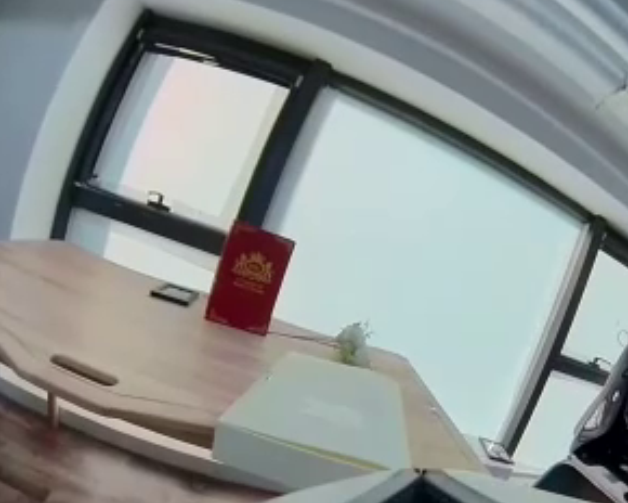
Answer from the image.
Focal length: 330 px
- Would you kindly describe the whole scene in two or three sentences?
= The view is tilted and shows a light wooden table in front of large, dark-framed windows. On the table are an upright red item with a gold crest, a pale box-like object, a small dark flat object and a white flower. Part of a black and white object is visible at the right edge.
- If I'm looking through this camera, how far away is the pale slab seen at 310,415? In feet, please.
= 1.4
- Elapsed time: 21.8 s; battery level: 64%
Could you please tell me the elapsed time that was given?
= The elapsed time given is 21.8 s.
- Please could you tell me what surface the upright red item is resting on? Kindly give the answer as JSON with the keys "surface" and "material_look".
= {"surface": "table", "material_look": "light wood"}
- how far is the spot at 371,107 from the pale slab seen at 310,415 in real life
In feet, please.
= 4.7
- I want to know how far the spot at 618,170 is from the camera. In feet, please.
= 3.7
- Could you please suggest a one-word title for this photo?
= Windowside
